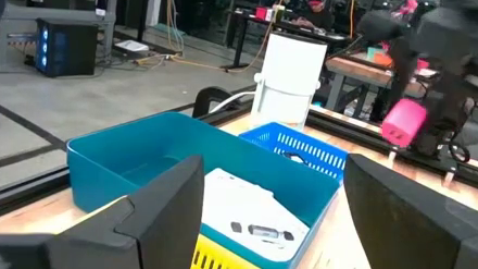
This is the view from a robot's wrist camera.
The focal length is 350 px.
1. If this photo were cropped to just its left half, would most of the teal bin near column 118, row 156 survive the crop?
yes
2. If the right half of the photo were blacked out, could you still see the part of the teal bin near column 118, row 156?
yes
